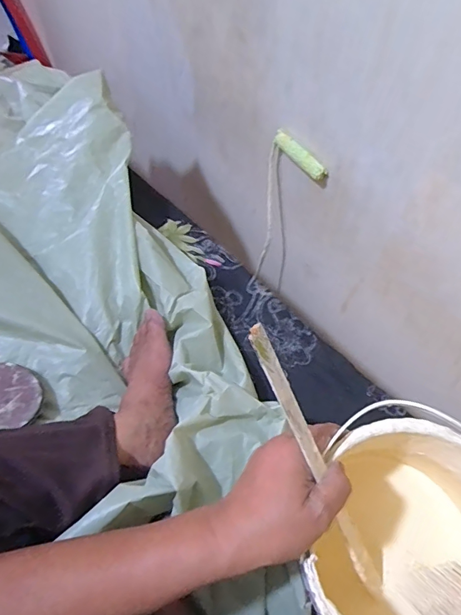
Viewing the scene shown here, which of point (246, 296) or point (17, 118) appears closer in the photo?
point (246, 296)

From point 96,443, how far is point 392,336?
22.68 inches

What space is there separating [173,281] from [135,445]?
8.98 inches

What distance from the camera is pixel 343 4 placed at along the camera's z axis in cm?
55.7

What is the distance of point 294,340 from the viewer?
628 millimetres

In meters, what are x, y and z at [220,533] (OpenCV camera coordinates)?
(-0.007, 0.159, 0.302)

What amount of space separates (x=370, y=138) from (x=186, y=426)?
462 mm

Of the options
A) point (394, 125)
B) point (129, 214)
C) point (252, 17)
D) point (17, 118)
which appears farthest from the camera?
point (17, 118)

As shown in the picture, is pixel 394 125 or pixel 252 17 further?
pixel 252 17

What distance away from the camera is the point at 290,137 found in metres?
0.745

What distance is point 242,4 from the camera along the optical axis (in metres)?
0.710

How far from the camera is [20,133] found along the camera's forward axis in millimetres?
792

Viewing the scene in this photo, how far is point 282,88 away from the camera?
0.726 metres

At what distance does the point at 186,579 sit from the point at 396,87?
565mm

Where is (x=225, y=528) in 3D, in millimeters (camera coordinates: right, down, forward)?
(-3, 156, 303)

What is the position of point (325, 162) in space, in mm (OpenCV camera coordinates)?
(151, -228, 712)

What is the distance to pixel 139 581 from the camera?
29.1 centimetres

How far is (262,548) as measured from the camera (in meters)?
0.293

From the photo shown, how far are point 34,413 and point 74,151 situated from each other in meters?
0.418

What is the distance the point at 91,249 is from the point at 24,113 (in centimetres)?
36.8

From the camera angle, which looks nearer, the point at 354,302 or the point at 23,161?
the point at 23,161

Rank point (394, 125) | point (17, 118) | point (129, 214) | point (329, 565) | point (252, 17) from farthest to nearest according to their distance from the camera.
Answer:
point (17, 118) → point (252, 17) → point (129, 214) → point (394, 125) → point (329, 565)

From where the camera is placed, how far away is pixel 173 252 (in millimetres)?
648
